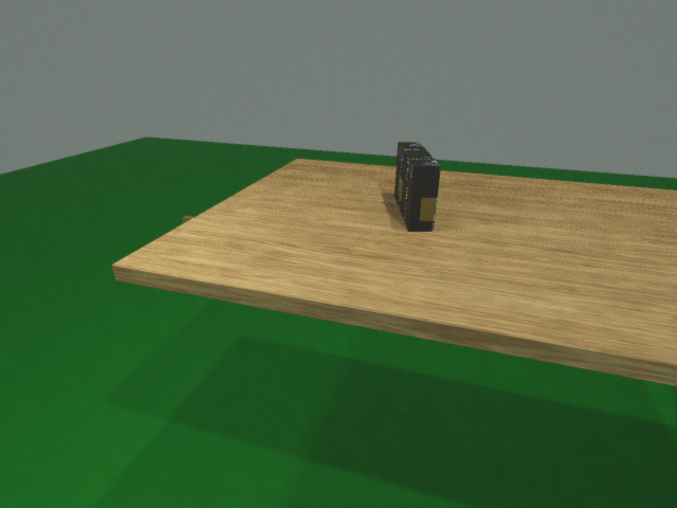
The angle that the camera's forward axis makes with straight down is 64 degrees.
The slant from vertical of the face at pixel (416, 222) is 0 degrees.
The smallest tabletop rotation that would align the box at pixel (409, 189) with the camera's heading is 1 degree.
